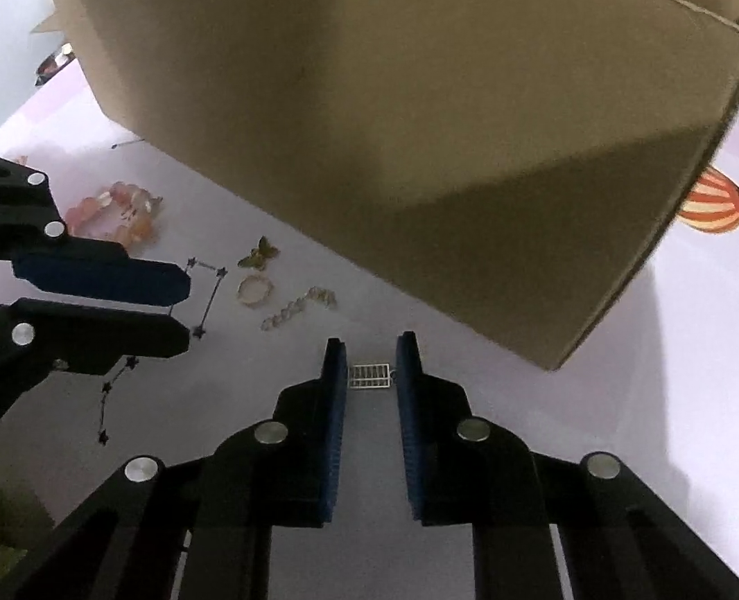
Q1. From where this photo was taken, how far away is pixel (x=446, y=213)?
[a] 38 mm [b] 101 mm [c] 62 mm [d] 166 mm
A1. [b]

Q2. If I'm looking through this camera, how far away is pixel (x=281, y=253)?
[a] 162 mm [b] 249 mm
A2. [a]

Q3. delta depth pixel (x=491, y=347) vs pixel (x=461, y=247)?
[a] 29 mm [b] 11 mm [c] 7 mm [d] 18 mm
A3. [a]

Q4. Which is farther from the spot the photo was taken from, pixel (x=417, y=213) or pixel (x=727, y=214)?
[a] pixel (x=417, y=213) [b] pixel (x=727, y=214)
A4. [b]

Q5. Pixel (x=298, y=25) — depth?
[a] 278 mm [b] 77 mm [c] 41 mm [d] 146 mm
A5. [b]

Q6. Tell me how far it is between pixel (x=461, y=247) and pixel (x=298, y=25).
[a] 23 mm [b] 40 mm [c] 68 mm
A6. [c]

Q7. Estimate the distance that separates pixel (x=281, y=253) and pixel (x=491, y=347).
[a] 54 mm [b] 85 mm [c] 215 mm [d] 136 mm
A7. [b]

